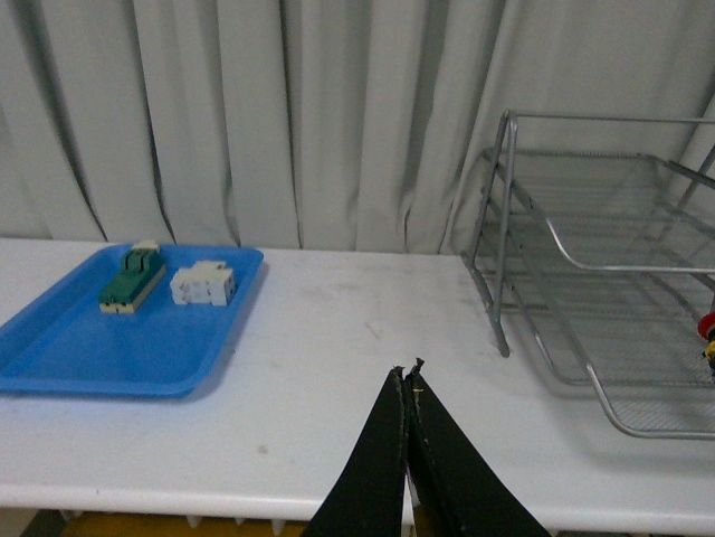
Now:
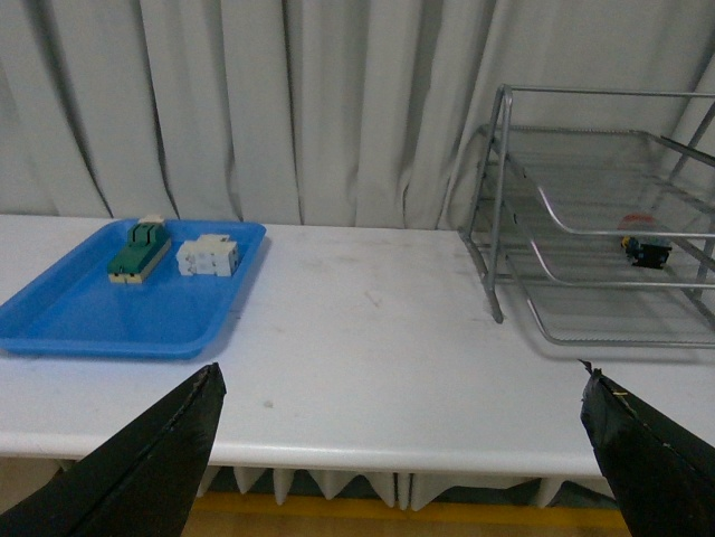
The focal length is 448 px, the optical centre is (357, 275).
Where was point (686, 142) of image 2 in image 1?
[696, 168]
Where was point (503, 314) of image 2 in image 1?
[509, 348]
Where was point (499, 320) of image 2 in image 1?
[506, 354]
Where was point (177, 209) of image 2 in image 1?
[173, 233]
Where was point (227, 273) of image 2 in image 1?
[222, 302]
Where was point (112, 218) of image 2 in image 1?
[106, 243]
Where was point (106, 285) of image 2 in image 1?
[96, 316]
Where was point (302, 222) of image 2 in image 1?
[301, 246]
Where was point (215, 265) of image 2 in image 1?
[210, 294]
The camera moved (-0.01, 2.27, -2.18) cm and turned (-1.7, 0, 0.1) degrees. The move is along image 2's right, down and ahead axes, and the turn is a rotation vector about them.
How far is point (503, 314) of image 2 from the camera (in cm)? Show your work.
Match in image 1: (509, 348)
Lens distortion: small
Corrected for the turn = (509, 348) rotated by (1.7, 0, -0.1) degrees = (508, 334)
Shift in y = 334 − 314 = 20 px
Pixels from centre = 334 − 275 = 59 px
Depth = (focal length × move down − pixels from centre × move ahead) ÷ shift = (448 × 2.27 − 59 × (-2.18)) ÷ 20 = (1016.96 − (-128.62)) ÷ 20 = 1145.58 ÷ 20 = 57.3 cm
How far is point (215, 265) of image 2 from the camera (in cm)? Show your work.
Match in image 1: (210, 294)
Lens distortion: small
Corrected for the turn = (210, 294) rotated by (1.7, 0, -0.1) degrees = (210, 281)
Shift in y = 281 − 265 = 16 px
Pixels from centre = 281 − 275 = 6 px
Depth = (focal length × move down − pixels from centre × move ahead) ÷ shift = (448 × 2.27 − 6 × (-2.18)) ÷ 16 = (1016.96 − (-13.08)) ÷ 16 = 1030.04 ÷ 16 = 64.4 cm
